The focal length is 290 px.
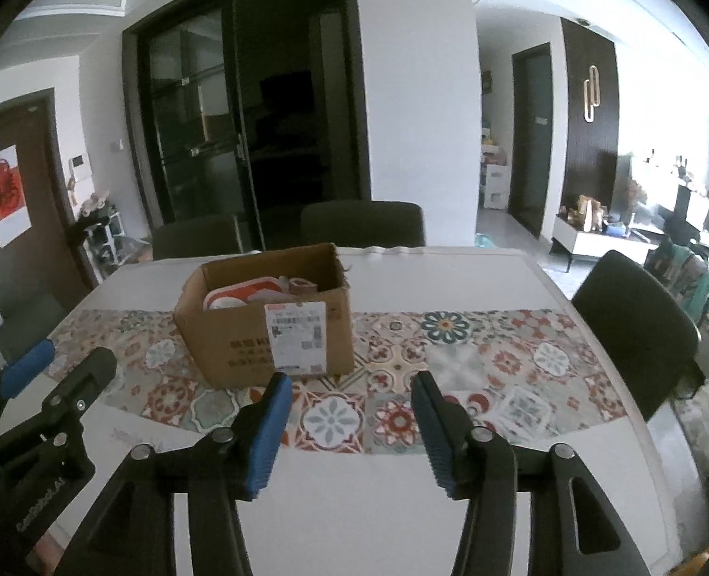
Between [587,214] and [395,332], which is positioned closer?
[395,332]

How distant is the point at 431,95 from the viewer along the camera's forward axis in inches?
48.28

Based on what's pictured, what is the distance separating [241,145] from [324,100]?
555mm

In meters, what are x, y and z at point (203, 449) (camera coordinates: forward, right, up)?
(0.067, -0.043, -0.046)

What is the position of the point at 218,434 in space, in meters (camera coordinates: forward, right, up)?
(0.074, -0.041, -0.044)

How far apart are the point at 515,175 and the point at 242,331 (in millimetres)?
3791

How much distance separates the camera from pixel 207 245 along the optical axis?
0.885 m

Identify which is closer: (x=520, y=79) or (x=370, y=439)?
(x=370, y=439)

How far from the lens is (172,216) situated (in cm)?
180.4

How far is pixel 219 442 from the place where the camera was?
71 millimetres

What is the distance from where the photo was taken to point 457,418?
0.083 meters

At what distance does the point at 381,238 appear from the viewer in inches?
32.46

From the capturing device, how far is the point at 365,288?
2.092 feet

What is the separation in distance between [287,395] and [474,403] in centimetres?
34.4

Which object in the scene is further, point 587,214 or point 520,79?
point 520,79

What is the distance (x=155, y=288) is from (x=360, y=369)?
2.189 feet

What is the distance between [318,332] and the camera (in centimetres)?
37.7

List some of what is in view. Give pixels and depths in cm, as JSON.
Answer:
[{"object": "brown cardboard box", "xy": [260, 326], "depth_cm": 35.6}, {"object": "tiled runner", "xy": [489, 355], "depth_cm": 44.3}]
